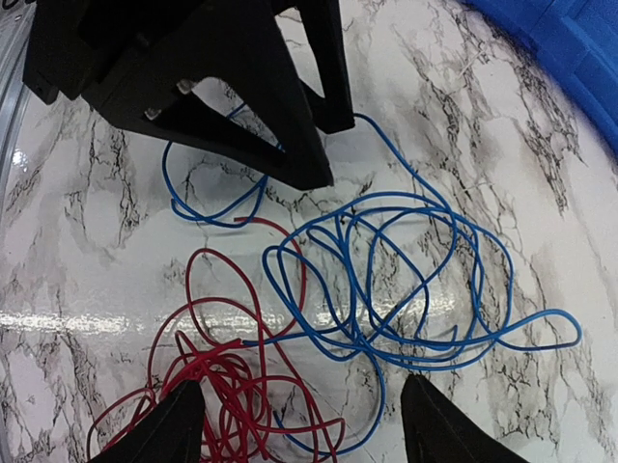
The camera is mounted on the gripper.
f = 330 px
**Question:** Checking: how far is the point at 131,141 from my camera right now in millimetres? Reply in plain English.
**Answer:** 181 mm or so.

**Question:** how far away is the point at 469,346 from the camera in this shot
(in millimetres) Reply in plain English.
**Answer:** Its depth is about 153 mm.

**Question:** Compute the depth of the point at 364,139 in camera coordinates. (in millimetres) Reply in plain English.
**Answer:** Close to 181 mm.

**Question:** Tell me the distance from the camera to the point at 159,317. (in millimetres) Reply in plain English.
**Answer:** I'd estimate 156 mm.

**Question:** Length of the straight line joining the point at 434,167 and the point at 68,423 in millimetres? Reply in plain English.
**Answer:** Straight line: 262 mm.

